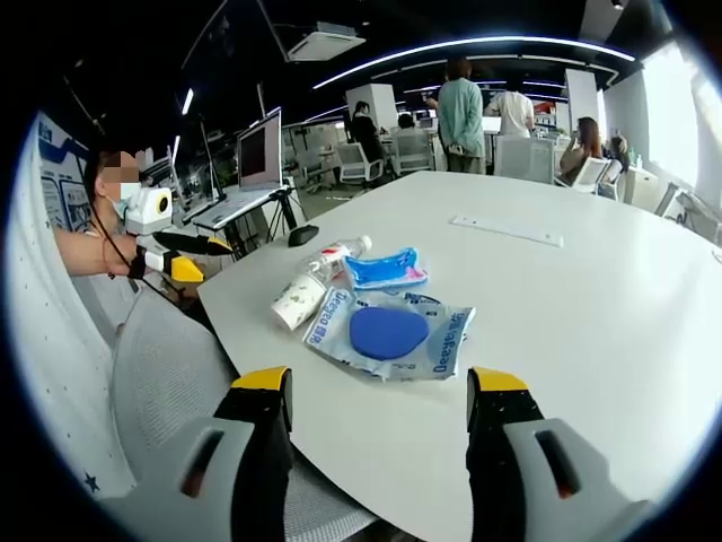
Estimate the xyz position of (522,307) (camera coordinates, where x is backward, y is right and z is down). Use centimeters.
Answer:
(-30.8, 22.7, 6.7)

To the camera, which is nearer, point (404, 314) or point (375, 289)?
point (404, 314)

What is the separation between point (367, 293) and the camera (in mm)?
357

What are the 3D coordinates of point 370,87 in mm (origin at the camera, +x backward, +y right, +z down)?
(-4412, -81, -4097)

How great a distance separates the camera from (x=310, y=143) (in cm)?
485.5

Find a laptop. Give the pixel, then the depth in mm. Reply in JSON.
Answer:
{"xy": [257, 153], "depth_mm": 680}

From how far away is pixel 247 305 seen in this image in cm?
43.3

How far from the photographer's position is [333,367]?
0.286 meters

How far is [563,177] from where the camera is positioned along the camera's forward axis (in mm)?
1461

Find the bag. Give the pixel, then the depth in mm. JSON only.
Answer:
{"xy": [446, 340], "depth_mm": 251}

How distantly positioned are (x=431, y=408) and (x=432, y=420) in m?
0.016

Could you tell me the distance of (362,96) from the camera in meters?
4.596

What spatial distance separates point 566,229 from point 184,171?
5.576 m

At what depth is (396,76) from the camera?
4526 millimetres

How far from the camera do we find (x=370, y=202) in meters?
0.856

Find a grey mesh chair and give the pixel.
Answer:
[170, 374]

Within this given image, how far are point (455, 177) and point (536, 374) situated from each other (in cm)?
98.7

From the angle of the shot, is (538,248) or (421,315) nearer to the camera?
(421,315)

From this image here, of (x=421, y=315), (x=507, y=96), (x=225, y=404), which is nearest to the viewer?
(x=225, y=404)

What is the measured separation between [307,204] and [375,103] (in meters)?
3.066
